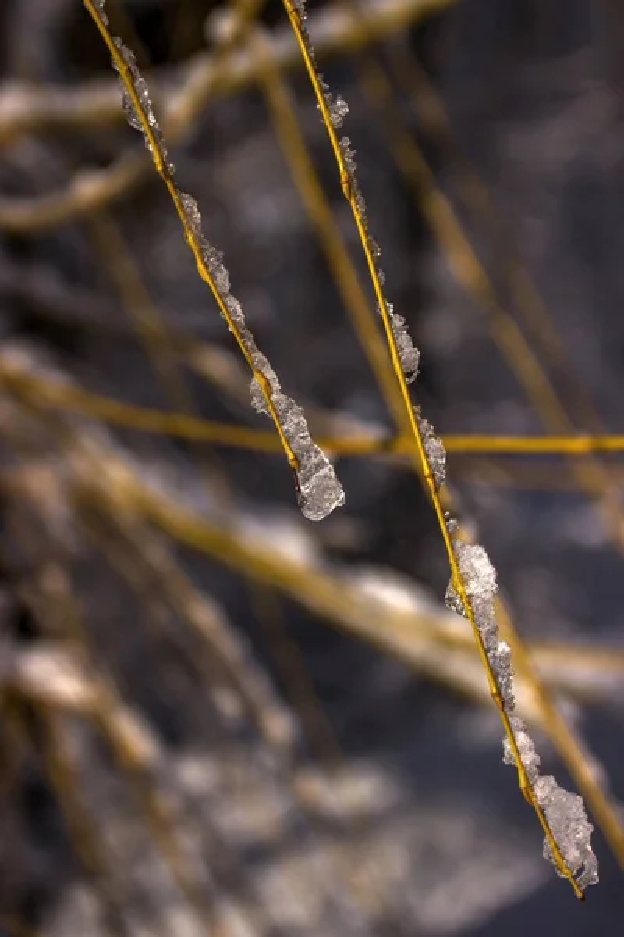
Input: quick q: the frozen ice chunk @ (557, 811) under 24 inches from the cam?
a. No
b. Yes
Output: b
